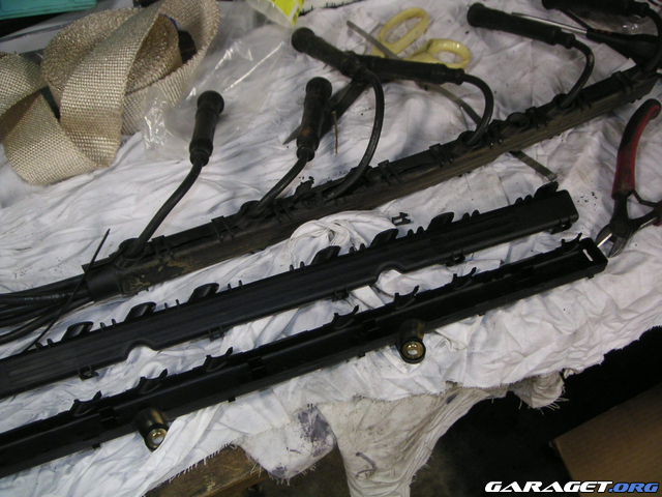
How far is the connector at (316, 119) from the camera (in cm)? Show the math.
Edges: (321, 77), (306, 160)
Physical span ≈ 7.1 cm
Span in the image = √((321 − 306)² + (160 − 77)²) = 84 px
Focal length ≈ 730 px
Depth = focal length × physical span ÷ span in the image = 730 × 7.1 ÷ 84 = 61.7 cm
